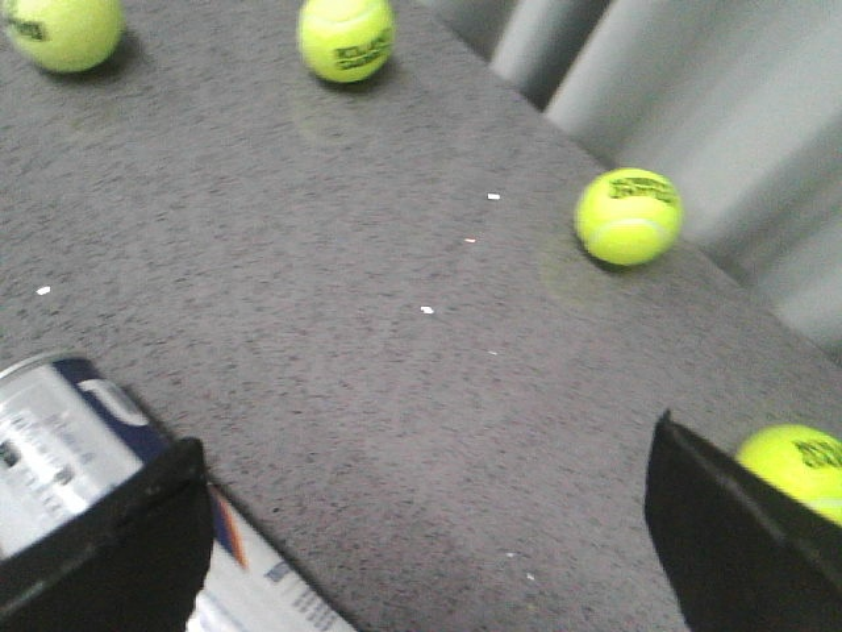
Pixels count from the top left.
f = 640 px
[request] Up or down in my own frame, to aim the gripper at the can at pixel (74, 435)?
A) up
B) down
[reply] B) down
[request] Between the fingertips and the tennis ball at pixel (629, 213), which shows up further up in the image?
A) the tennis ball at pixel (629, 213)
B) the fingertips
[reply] A) the tennis ball at pixel (629, 213)
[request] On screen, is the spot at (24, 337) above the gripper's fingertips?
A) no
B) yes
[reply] B) yes
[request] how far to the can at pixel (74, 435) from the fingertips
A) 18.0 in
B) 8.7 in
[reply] B) 8.7 in
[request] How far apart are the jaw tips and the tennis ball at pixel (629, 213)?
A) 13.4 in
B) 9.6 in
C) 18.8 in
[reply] A) 13.4 in
